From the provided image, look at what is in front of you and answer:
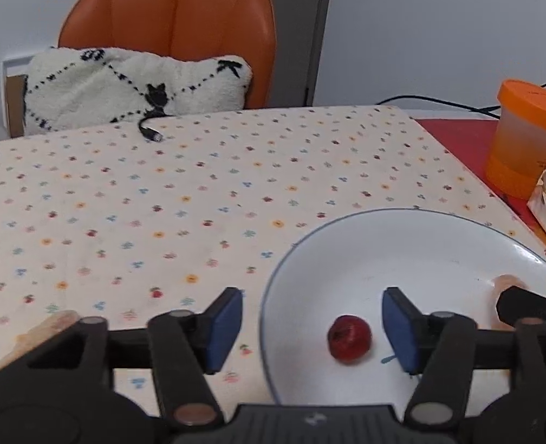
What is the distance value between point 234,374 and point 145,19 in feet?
2.55

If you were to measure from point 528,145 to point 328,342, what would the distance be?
289mm

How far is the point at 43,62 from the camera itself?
0.66 metres

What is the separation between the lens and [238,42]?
2.361 feet

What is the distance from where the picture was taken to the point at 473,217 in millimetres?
324

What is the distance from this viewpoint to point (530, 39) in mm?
708

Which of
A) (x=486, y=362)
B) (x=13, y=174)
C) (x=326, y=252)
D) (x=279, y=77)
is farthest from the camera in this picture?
(x=279, y=77)

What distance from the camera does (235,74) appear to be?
0.69m

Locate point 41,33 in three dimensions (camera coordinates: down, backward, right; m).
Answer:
(-0.691, -1.235, -0.904)

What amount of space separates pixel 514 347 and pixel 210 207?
0.832 feet

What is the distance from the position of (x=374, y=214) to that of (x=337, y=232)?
0.03m

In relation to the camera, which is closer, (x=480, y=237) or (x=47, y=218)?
(x=480, y=237)

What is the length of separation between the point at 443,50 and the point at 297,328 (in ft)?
3.47

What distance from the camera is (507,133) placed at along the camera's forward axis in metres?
0.35

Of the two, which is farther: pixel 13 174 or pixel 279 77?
pixel 279 77

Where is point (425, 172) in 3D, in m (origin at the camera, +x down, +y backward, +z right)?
(-0.048, -0.379, 0.151)

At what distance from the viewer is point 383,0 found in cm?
118.7

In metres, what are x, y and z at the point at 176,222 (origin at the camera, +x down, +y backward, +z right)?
(0.000, -0.294, -0.071)

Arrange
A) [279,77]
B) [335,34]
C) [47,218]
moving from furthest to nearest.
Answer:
[279,77], [335,34], [47,218]

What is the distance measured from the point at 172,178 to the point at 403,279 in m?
0.21

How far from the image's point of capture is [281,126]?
0.43 metres

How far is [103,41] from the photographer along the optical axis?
2.389ft
